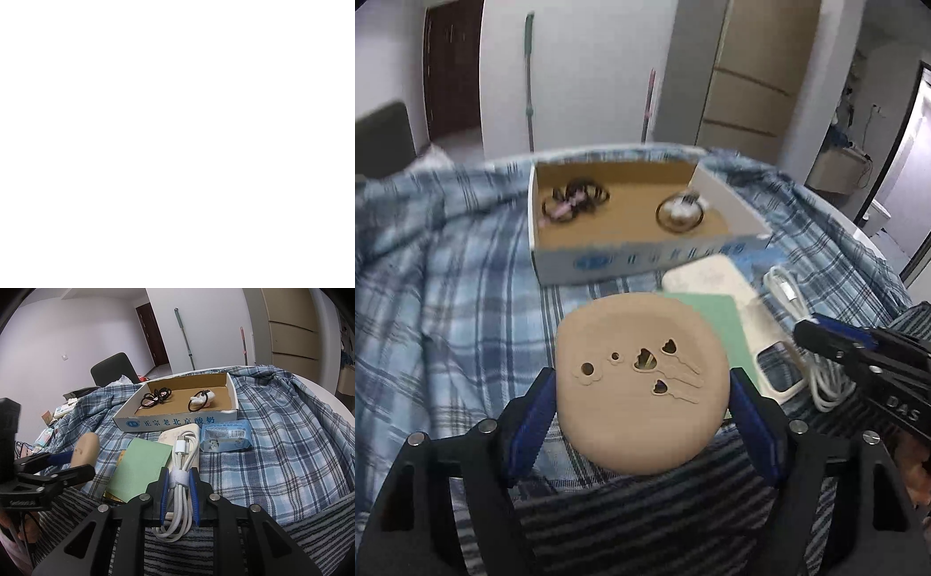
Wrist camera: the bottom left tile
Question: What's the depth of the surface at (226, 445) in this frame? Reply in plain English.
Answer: The range from the camera to the surface at (226, 445) is 0.182 meters.

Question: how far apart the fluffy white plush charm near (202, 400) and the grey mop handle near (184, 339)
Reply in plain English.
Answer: Measured point to point, the fluffy white plush charm near (202, 400) and the grey mop handle near (184, 339) are 1.249 meters apart.

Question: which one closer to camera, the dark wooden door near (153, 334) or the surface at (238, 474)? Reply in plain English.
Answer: From the camera's viewpoint, the closer of the dark wooden door near (153, 334) and the surface at (238, 474) is the surface at (238, 474).

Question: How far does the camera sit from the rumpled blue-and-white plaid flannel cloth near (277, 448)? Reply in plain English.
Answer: The range from the camera to the rumpled blue-and-white plaid flannel cloth near (277, 448) is 0.162 meters.

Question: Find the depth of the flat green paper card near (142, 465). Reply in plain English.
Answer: The flat green paper card near (142, 465) appears at a camera distance of 0.172 meters.

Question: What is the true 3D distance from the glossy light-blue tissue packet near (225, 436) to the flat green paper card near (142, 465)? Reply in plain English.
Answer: The flat green paper card near (142, 465) lies at a distance from the glossy light-blue tissue packet near (225, 436) of about 0.117 meters.

